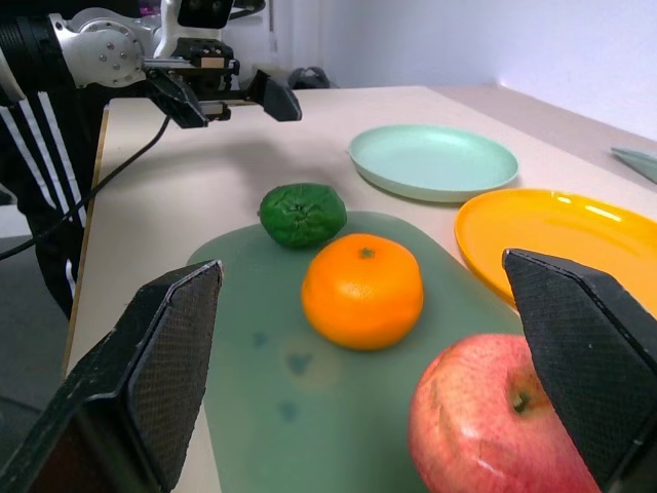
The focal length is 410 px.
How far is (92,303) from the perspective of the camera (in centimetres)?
27.8

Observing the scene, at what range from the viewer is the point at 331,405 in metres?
0.217

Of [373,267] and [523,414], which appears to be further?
[373,267]

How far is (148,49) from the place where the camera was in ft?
1.098

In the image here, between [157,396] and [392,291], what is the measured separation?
6.83 inches

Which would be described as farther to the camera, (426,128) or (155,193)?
(426,128)

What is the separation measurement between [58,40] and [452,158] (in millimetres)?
417

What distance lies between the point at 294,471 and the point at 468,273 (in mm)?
198

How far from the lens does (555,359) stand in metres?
0.080

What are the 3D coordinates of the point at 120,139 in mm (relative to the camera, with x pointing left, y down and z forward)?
(262, -138, 519)

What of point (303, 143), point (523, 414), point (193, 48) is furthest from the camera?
point (303, 143)

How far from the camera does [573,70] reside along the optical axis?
68.2 cm

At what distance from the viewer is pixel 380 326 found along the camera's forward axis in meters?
0.223

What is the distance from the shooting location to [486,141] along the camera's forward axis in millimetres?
512

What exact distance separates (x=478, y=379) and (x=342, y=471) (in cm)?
8.2

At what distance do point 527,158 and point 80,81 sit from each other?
0.506 meters

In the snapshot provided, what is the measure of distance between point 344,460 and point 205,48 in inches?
11.79

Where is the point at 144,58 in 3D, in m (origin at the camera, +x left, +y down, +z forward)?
(0.144, -0.150, 0.321)

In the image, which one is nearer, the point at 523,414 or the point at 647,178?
the point at 523,414

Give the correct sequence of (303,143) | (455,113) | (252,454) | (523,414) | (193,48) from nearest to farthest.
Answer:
(523,414) < (252,454) < (193,48) < (303,143) < (455,113)

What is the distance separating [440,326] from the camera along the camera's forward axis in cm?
26.8

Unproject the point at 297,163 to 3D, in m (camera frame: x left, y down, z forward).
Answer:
(0.031, -0.096, 0.477)

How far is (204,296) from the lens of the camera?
88mm
